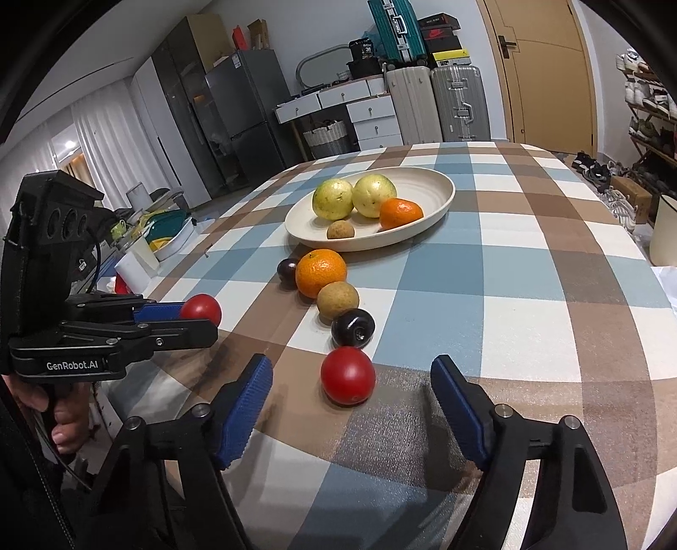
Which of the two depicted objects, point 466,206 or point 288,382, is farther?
point 466,206

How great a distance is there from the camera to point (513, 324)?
0.469 feet

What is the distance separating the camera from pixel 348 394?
0.124 m

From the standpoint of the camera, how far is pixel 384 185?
0.248 metres

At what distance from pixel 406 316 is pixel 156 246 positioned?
877mm

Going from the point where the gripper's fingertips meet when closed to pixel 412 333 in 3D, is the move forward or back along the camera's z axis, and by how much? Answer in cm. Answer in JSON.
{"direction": "forward", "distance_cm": 3.4}

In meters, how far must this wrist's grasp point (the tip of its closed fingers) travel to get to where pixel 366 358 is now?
0.009

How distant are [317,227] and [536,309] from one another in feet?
0.808

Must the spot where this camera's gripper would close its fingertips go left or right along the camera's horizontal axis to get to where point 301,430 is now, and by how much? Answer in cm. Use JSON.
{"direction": "left", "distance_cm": 2.9}

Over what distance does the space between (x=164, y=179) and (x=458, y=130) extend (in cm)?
355.3

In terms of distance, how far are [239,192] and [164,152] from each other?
1369 mm

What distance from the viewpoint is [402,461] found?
106 mm

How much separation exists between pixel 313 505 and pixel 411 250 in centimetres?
20.7

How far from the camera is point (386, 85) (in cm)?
137.2

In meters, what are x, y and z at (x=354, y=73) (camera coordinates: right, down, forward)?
(0.024, -1.593, 1.378)

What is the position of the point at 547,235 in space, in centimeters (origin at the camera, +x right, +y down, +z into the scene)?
(18.8, -5.6, 19.2)

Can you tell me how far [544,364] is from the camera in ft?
0.383

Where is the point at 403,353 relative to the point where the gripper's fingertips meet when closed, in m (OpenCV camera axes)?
(0.031, 0.000, 0.025)

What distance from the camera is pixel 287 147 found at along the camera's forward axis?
6.553ft

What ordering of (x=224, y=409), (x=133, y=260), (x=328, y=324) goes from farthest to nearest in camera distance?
(x=133, y=260)
(x=328, y=324)
(x=224, y=409)

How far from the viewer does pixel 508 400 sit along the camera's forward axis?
0.111 m

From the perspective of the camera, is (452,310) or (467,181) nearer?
(452,310)

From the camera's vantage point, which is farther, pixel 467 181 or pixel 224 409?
pixel 467 181

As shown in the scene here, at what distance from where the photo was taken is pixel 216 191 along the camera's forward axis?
2.693m

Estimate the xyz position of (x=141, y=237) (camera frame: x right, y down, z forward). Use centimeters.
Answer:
(-65.9, -17.5, 60.5)

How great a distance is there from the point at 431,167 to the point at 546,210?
0.710 feet

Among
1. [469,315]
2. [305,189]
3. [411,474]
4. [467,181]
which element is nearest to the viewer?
[411,474]
